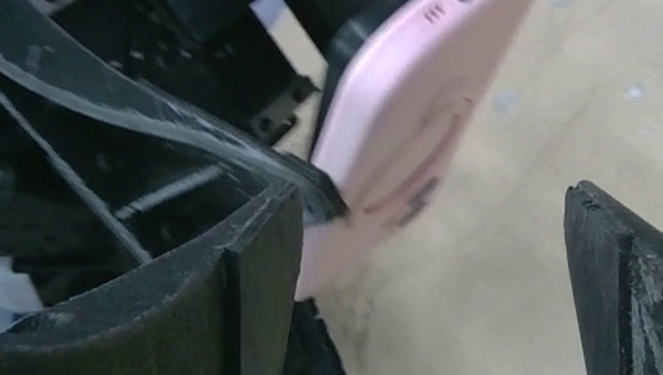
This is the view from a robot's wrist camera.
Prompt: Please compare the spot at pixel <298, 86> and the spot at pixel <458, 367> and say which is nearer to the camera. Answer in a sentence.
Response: It's the spot at pixel <298, 86>.

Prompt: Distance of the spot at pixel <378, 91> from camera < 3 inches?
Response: No.

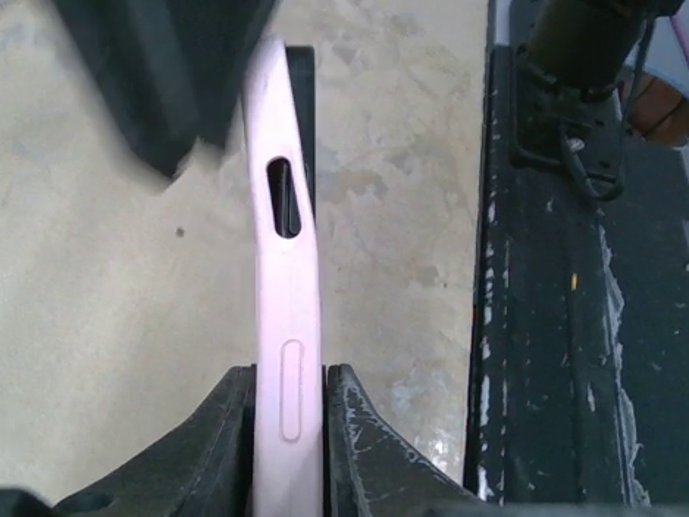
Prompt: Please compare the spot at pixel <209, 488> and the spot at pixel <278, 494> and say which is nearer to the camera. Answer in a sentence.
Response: It's the spot at pixel <209, 488>.

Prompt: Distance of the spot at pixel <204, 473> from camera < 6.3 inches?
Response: Yes.

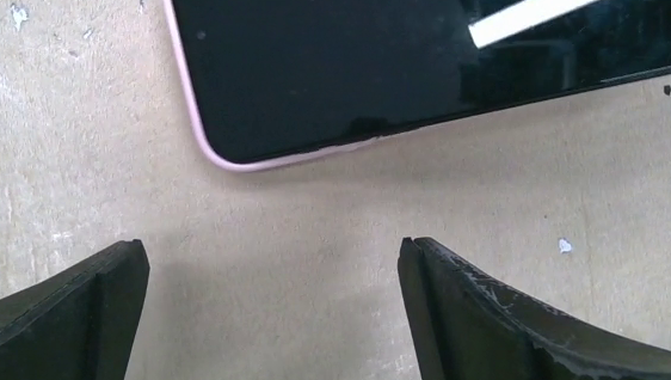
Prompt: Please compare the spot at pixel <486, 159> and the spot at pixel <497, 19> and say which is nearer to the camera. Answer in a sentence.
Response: It's the spot at pixel <497, 19>.

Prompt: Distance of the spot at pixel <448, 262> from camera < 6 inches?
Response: Yes.

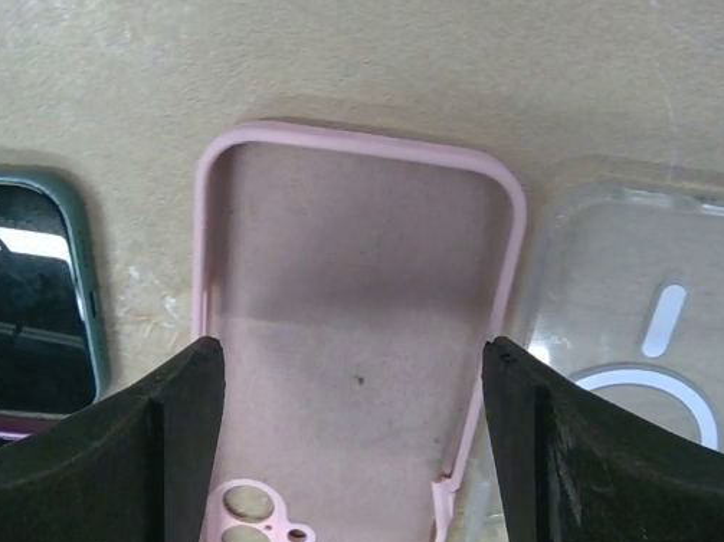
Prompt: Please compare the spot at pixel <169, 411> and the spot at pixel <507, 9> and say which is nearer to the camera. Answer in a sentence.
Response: It's the spot at pixel <169, 411>.

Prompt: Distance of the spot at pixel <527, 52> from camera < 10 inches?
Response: Yes.

